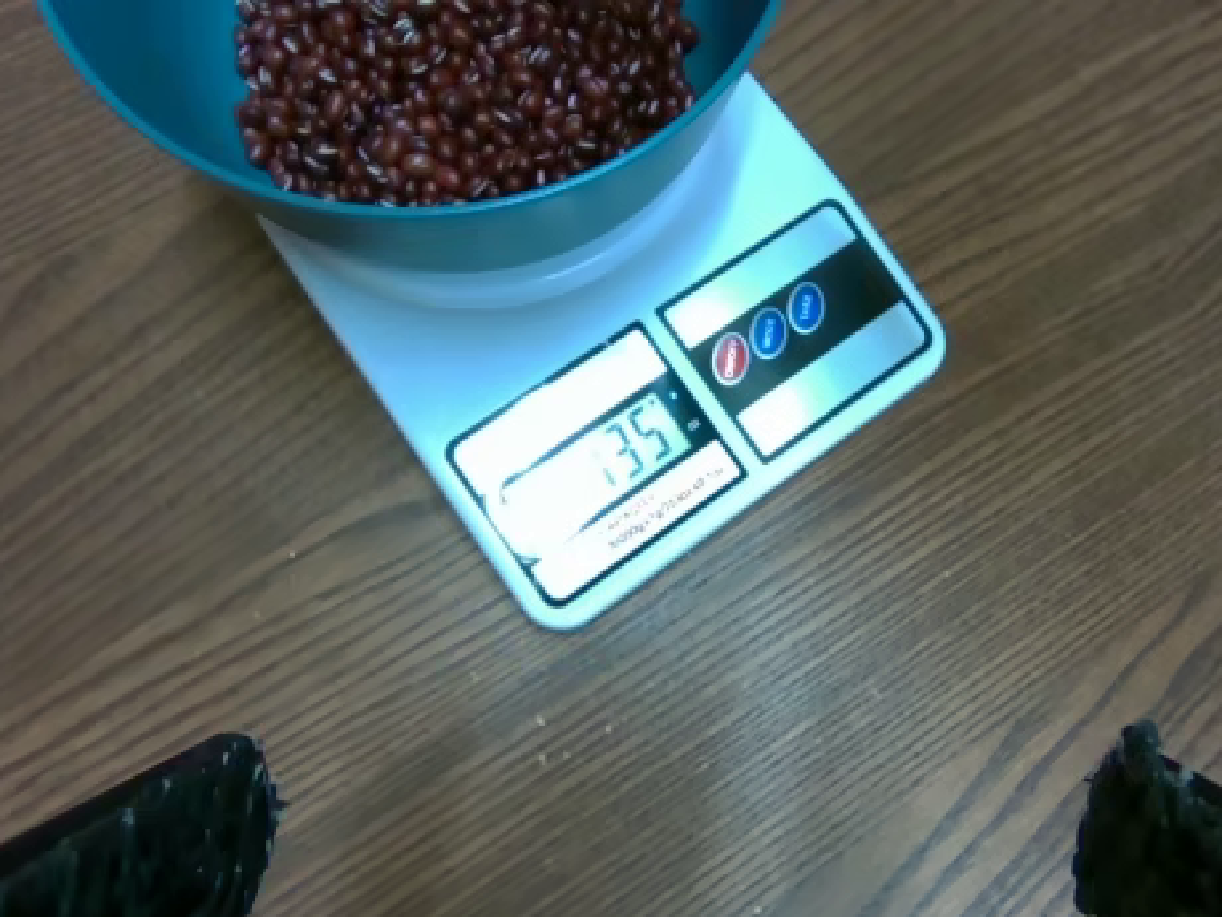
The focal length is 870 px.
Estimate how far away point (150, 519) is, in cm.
25.0
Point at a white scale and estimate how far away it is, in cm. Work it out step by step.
Pixel: (617, 384)
Opposite edges: (407, 437), (816, 155)
Size in pixels = sqrt((816 - 407)^2 + (437 - 155)^2) = 497 px
Actual size: about 15.0 cm
Depth = focal length * actual size / size in pixels = 870 * 15.0 / 497 = 26.3 cm
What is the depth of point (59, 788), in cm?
23.2
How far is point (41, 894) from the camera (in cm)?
6.4
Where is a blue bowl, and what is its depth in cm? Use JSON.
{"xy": [150, 49], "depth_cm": 20.4}
